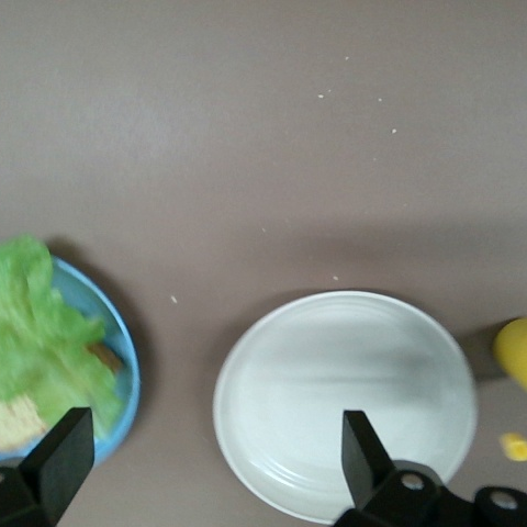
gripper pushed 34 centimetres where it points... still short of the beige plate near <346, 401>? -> No.
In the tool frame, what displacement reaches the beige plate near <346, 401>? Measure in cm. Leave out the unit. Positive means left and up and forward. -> (-9.0, -6.9, 16.9)
